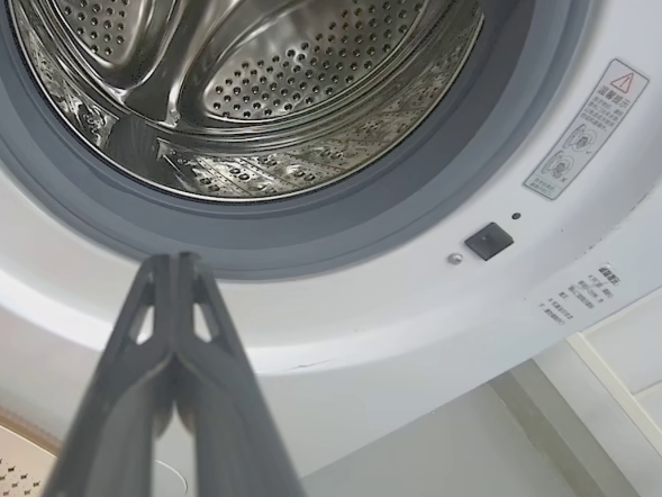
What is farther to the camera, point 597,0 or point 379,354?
point 379,354

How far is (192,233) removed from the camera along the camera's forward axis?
0.383m

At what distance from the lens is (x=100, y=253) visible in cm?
36.7

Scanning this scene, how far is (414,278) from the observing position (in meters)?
0.409

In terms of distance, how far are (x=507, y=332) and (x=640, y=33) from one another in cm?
19.9

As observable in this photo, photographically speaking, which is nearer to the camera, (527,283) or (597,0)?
(597,0)

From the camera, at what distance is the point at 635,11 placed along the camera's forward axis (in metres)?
0.313

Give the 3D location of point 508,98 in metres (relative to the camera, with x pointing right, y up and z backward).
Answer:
(0.094, 0.082, -0.333)

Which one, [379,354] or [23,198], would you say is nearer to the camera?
[23,198]

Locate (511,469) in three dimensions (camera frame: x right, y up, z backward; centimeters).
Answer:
(40.2, -50.6, -141.0)

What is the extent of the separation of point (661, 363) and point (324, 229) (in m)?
1.731

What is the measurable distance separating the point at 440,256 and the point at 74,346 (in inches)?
10.64

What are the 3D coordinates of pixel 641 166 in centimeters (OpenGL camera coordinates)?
(17.1, 4.6, -36.0)

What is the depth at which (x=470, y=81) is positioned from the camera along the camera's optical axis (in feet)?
1.171

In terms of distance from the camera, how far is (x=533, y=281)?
1.311 feet

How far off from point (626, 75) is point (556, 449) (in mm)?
1525

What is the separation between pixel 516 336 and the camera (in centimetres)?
42.6

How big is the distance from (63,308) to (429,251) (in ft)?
0.872

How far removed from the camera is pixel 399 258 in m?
0.399

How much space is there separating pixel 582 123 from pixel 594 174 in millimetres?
37

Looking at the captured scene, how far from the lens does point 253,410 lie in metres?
0.074
